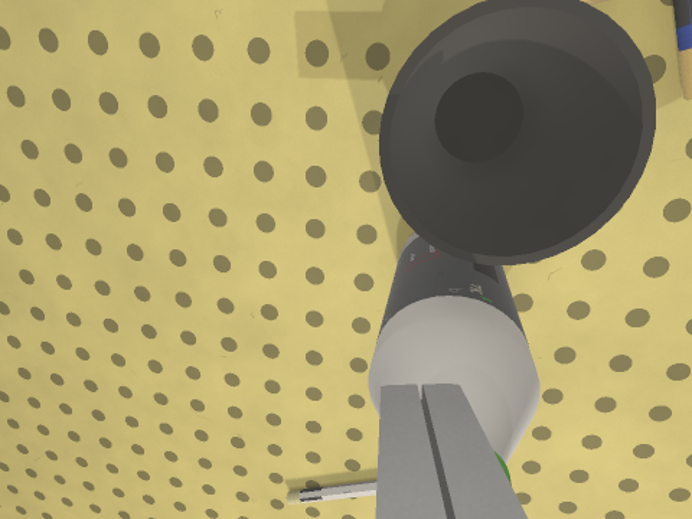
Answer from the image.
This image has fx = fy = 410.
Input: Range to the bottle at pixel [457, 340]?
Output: ~12.6 cm
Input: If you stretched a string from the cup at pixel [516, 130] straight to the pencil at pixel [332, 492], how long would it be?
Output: ~29.4 cm
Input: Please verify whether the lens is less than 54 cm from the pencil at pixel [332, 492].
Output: Yes
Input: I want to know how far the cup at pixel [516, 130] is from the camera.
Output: ~20.2 cm
